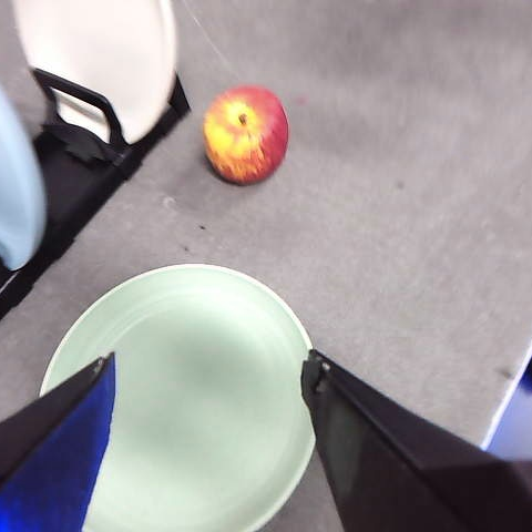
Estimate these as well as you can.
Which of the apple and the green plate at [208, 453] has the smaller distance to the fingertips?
The green plate — that one's closer.
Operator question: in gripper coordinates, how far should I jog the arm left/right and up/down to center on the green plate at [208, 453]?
Shift 1 mm to the left and 164 mm down.
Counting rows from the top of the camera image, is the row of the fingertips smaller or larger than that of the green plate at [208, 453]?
The row number is smaller for the fingertips.
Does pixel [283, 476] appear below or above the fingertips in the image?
Pixel [283, 476] appears below the fingertips in the image.
